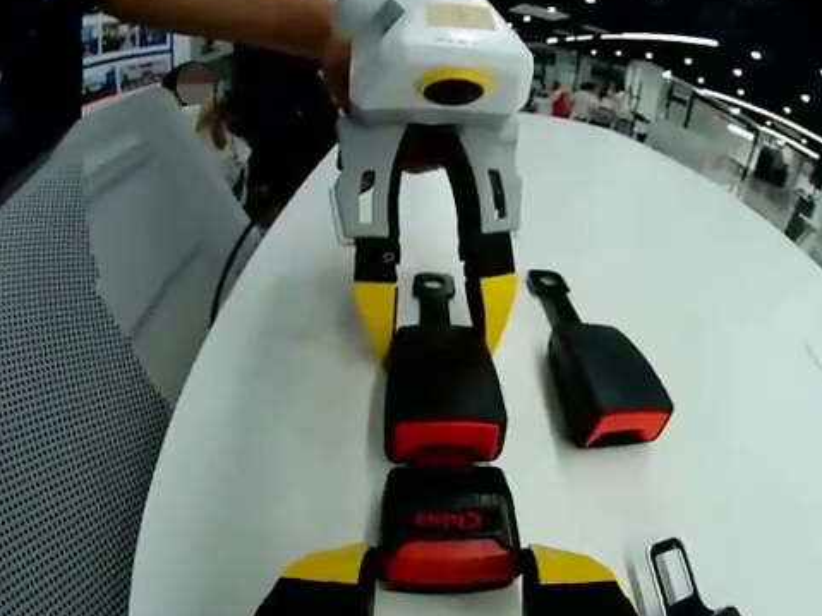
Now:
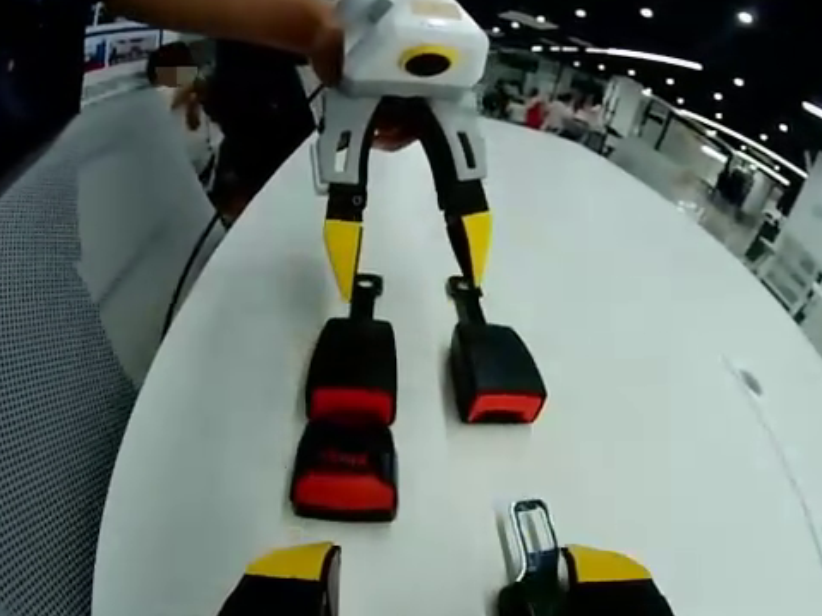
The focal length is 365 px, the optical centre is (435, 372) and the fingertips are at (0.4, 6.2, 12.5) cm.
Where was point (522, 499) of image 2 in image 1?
[658, 540]
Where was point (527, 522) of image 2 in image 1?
[663, 567]
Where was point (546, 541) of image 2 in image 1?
[684, 587]
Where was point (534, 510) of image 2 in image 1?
[670, 552]
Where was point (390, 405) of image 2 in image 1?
[495, 437]
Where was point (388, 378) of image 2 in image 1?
[491, 404]
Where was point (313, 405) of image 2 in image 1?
[395, 441]
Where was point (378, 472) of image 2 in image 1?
[497, 532]
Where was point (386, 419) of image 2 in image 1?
[491, 453]
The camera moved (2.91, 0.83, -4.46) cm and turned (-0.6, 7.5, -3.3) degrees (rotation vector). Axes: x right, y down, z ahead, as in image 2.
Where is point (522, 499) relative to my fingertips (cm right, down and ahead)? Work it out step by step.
Same point in image 1: (658, 540)
Lens distortion: too large to triangulate
Depth: about 19.5 cm
Right of the camera: about 5.0 cm
Down from the camera: about 7.2 cm
Offset = (right, down, depth) - fingertips = (5.0, 7.2, 19.5) - (0.4, 6.2, 12.5) = (4.6, 1.0, 7.0) cm
Would the fingertips close on that exact spot? no
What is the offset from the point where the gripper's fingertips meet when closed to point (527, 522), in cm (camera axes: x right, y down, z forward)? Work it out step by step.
Same point in image 1: (663, 567)
Lens distortion: too large to triangulate
Depth: about 18.0 cm
Right of the camera: about 5.0 cm
Down from the camera: about 8.0 cm
Offset = (right, down, depth) - fingertips = (5.0, 8.0, 18.0) - (0.4, 6.2, 12.5) = (4.6, 1.8, 5.5) cm
Would the fingertips close on that exact spot? no
